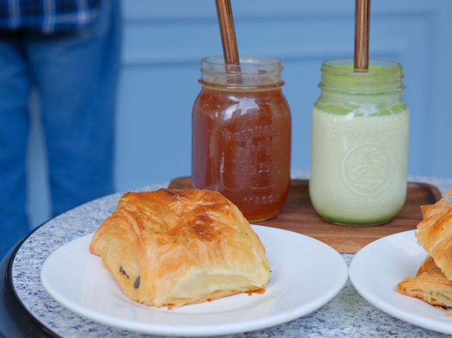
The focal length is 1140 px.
What would you say the width of the brown drink in mason jar seen at (244,135) is, in cm?

7.8cm

Roughly how long would you say the clear glass mason jar seen at (359,143) is, in cm?

13.0cm

Give me the width of the clear glass mason jar seen at (359,143), please. [cm]

7.6cm

How much distance lies between the jar rim seen at (243,64) and the brown drink in mason jar seen at (244,135), point to point, in cm?

6.2cm

Please, the length of the brown drink in mason jar seen at (244,135), in cm?

13.0cm

In the real world, how long is the jar rim seen at (243,64), in cm?

6.5cm

